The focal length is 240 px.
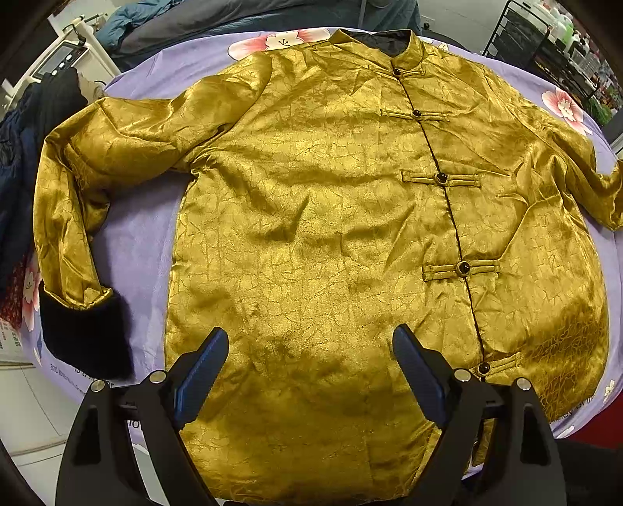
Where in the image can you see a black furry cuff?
(81, 334)

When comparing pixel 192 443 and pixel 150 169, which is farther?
pixel 150 169

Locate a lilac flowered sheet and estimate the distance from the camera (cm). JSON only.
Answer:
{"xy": [132, 241], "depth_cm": 21.4}

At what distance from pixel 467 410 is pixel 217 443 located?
18.5 centimetres

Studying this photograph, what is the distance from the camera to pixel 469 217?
7.34 inches

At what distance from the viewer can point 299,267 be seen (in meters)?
0.183

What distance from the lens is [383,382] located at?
0.155 metres

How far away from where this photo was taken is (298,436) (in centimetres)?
14.7

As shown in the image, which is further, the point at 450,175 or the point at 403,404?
the point at 450,175

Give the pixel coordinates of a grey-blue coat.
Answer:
(203, 19)

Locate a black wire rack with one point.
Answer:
(541, 42)

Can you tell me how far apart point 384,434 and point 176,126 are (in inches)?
12.59

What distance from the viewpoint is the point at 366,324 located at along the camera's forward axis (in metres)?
0.168

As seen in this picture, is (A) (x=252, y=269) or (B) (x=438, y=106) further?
(B) (x=438, y=106)

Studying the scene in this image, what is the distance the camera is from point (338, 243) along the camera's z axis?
0.607 feet

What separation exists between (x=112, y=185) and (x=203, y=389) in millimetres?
238

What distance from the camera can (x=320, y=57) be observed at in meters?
0.246

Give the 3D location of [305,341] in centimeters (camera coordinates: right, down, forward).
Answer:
(-0.4, 5.8, 16.7)

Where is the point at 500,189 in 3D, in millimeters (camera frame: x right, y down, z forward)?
(202, -78, 188)

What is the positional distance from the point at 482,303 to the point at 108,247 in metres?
0.401

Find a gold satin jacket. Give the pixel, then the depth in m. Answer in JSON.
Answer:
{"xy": [331, 217], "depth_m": 0.190}

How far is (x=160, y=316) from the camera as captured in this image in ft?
0.638
